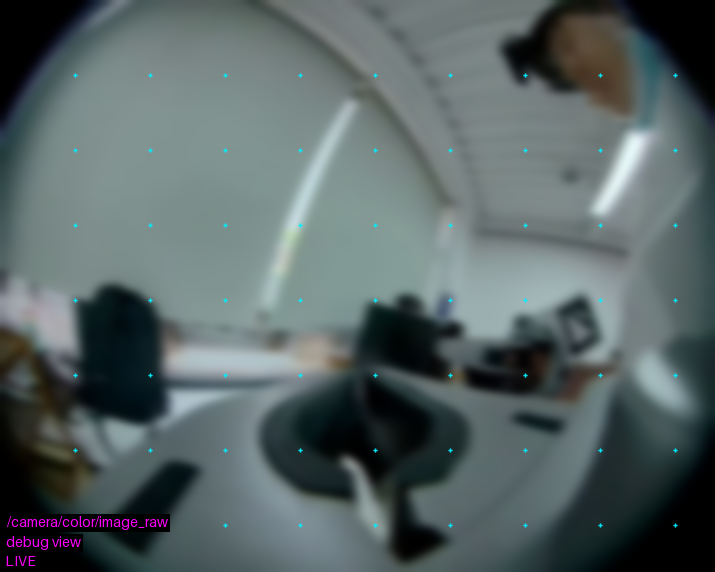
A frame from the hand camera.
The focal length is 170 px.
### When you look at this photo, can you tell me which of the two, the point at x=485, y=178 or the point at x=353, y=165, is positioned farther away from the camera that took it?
I'd go with the point at x=485, y=178.

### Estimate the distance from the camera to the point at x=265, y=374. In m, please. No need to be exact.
That's 0.87 m.

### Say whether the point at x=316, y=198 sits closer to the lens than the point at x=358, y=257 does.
yes

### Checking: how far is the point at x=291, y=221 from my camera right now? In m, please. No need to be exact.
0.75 m, roughly.

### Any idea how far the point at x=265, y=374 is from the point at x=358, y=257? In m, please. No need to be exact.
Straight line: 0.94 m.

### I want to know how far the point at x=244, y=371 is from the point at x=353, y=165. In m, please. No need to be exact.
Around 1.41 m.

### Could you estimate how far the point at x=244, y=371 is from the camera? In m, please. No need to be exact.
Looks like 0.81 m.

